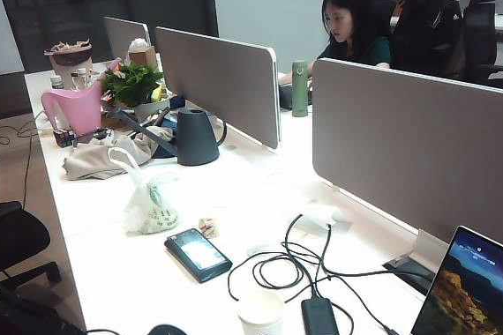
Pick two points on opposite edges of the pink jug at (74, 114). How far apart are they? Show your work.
Real size ≈ 17.0 cm
Edge pixels: (70, 90), (78, 135)
Size in pixels = √((78 - 70)² + (135 - 90)²) = 46 px
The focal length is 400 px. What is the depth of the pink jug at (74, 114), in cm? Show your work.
Depth = focal length · real size / size in pixels = 400 · 17.0 / 46 = 147.8 cm
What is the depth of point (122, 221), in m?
1.013
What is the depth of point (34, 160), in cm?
341.5
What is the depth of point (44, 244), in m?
1.770
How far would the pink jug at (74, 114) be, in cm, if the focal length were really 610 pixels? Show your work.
Depth = focal length · real size / size in pixels = 610 · 17.0 / 46 = 225.4 cm
